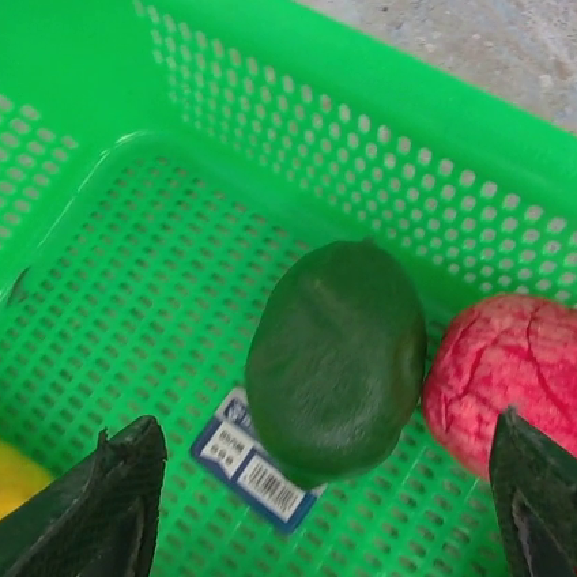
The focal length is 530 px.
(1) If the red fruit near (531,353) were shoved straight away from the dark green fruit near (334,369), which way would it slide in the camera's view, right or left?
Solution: Right.
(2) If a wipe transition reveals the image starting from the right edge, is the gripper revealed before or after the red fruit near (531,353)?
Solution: After.
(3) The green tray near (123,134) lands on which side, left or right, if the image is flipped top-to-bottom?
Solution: Left.
